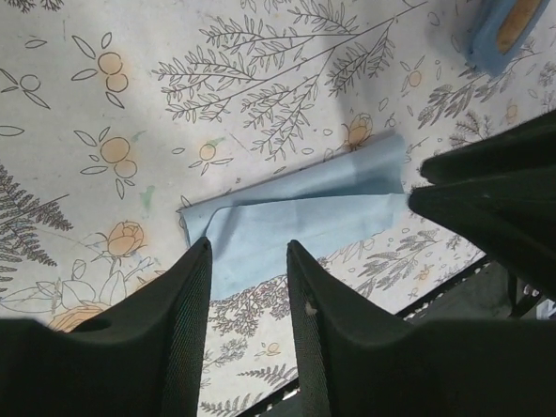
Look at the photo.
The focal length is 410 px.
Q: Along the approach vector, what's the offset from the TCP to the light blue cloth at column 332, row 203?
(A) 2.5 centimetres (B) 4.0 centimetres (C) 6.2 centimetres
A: (C)
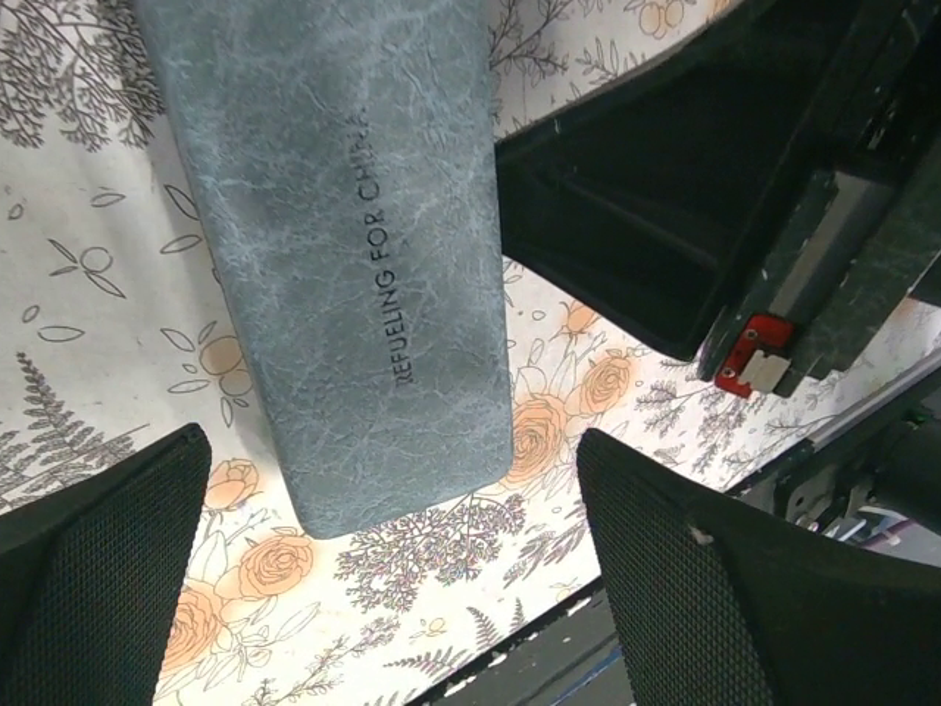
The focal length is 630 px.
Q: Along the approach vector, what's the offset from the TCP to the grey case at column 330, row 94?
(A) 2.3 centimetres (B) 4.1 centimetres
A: (B)
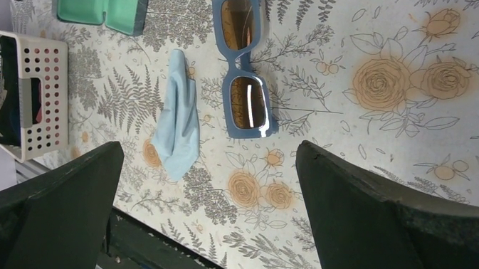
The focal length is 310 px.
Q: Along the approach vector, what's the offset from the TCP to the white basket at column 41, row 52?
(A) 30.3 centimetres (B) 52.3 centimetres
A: (A)
